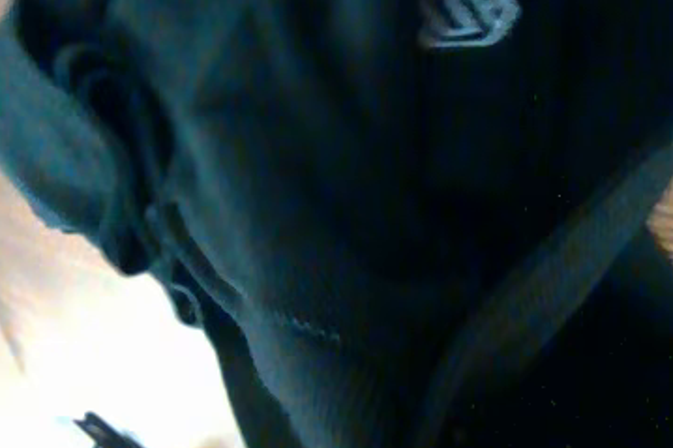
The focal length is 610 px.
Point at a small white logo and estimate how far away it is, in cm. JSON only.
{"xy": [467, 0], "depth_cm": 13.3}
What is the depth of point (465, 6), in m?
0.134
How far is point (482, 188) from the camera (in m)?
0.140
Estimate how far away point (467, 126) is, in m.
0.139
